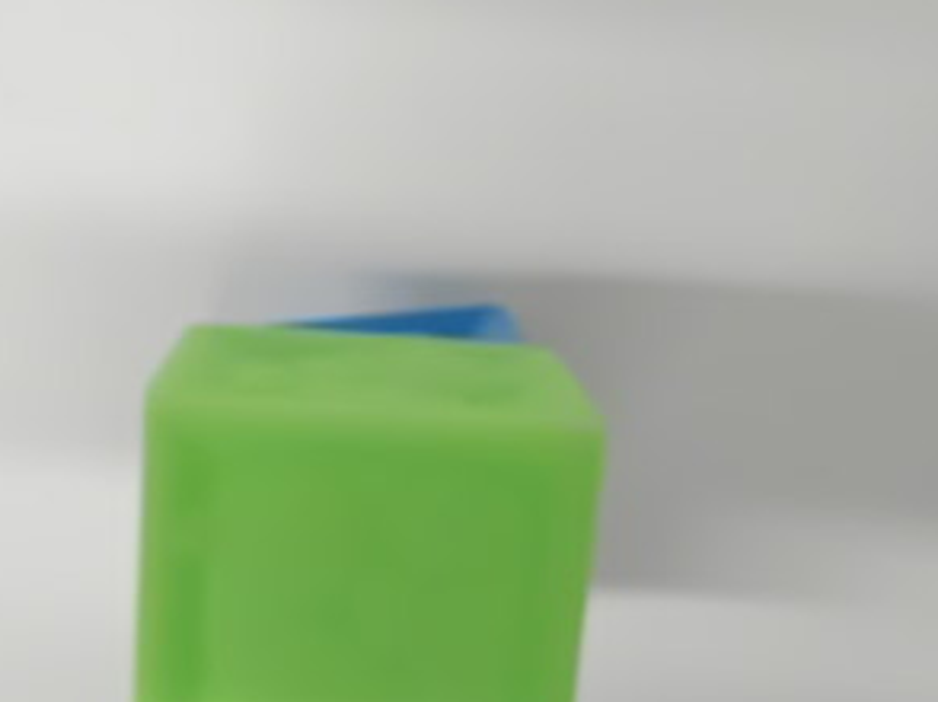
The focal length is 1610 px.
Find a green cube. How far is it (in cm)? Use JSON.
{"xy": [368, 502], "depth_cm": 18.7}
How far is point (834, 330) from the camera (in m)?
0.28
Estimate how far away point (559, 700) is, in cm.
19.5
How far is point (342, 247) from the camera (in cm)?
28.2
